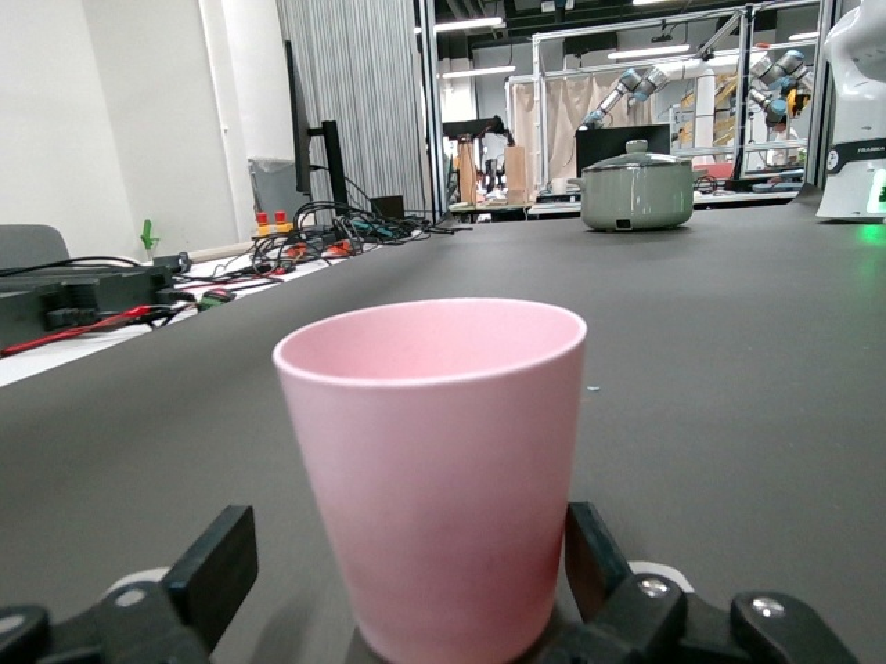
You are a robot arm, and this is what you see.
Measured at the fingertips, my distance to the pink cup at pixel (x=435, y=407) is 8.3cm.
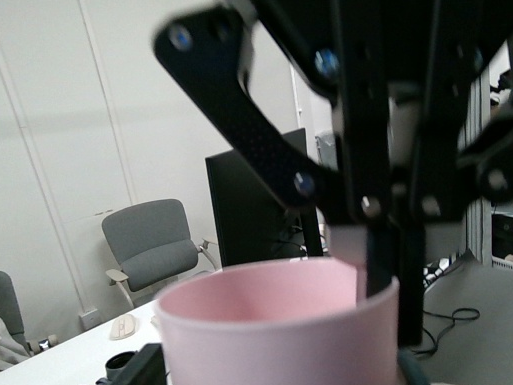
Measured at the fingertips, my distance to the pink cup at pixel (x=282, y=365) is 7.2cm.
